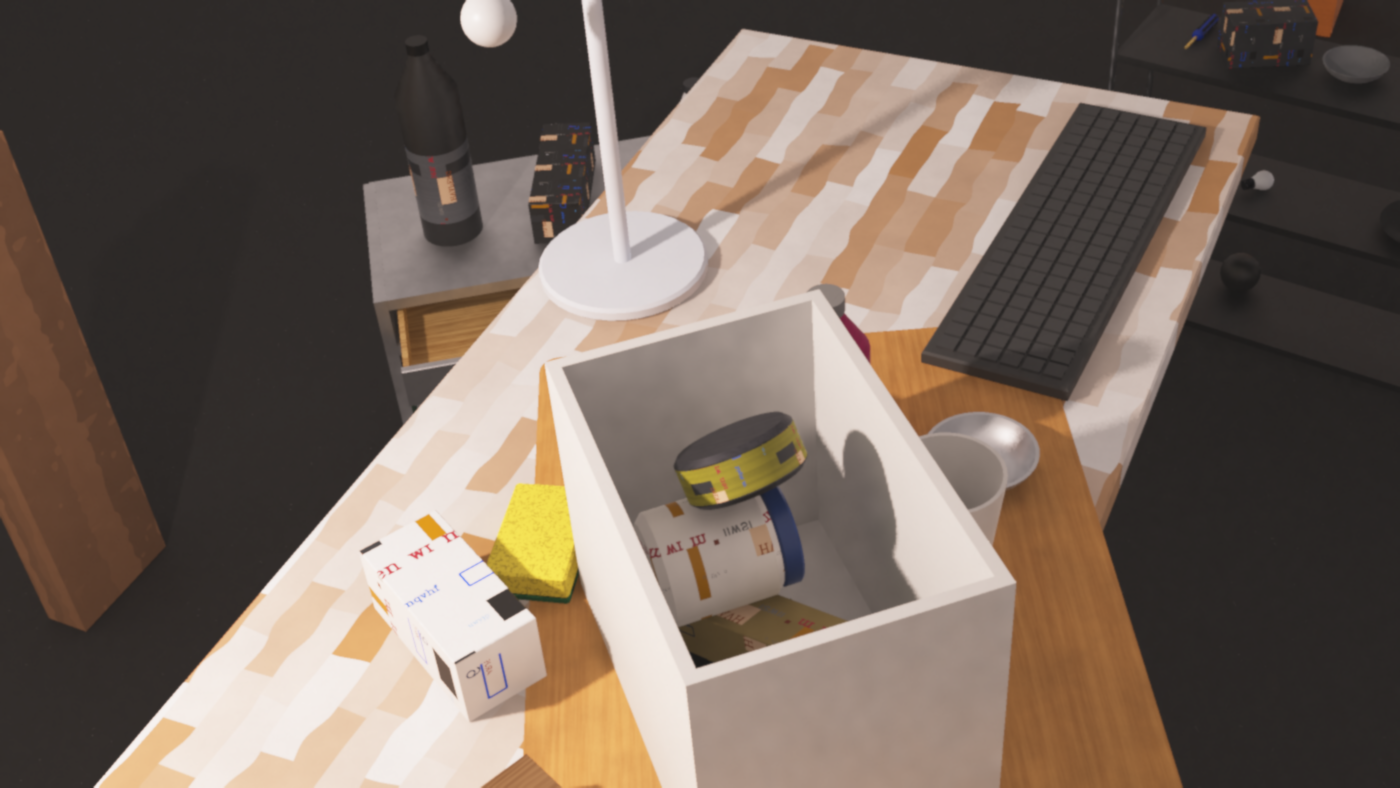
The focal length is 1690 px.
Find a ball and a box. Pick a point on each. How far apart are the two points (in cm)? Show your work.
Ball: pixel (488, 21), depth ≈ 129.2 cm
Box: pixel (454, 614), depth ≈ 118.8 cm
Gap across the image ≈ 43.9 cm
Depth gap = 129.2 − 118.8 = 10.4 cm
Distance = √(gap across the image² + depth gap²) = √(43.9² + 10.4²) = 45.1 cm
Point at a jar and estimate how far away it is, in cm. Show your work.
Location: (721, 554)
Edge pixels: (709, 510), (740, 606)
Span in the image = √((740 − 709)² + (606 − 510)²) = 101 px
Actual span ≈ 6.8 cm
Depth = focal length × actual span / span in the image = 1690 × 6.8 / 101 = 113.8 cm
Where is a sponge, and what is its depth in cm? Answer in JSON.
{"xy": [536, 545], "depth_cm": 128.3}
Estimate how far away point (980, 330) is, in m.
1.46
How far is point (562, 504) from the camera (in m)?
1.31
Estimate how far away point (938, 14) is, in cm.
373.6
